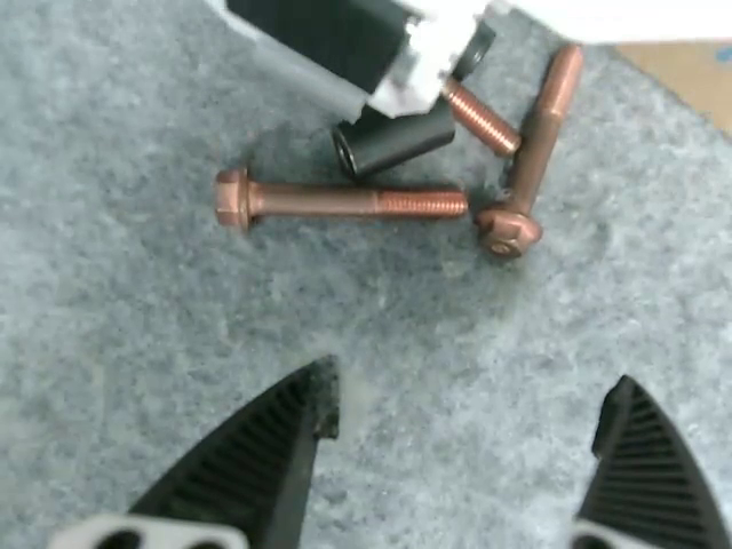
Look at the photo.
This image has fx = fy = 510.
distance camera to the bolt at <342, 204> (mm):
151
camera range to the point at <670, 166> (mm):
176
depth reading for the point at <510, 336> (mm):
161
viewer distance to the point at <269, 41> (mm):
93
straight-line distance the bolt at <342, 204> to the point at <673, 278> (mm):
111
the point at <673, 278> camera range (mm):
171
est. distance the point at <269, 41> to the point at <49, 399> (mm):
116
the point at <434, 172> depth (from camera) (mm):
166
